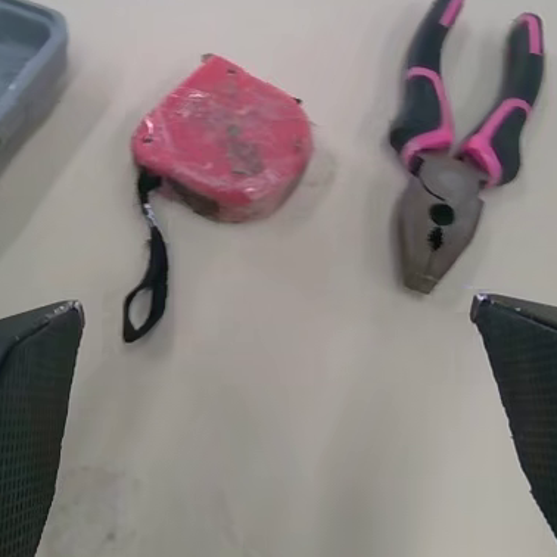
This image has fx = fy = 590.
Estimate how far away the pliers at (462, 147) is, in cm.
21.2
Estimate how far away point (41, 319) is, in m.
0.09
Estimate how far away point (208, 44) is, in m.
0.25
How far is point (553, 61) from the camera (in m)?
0.25
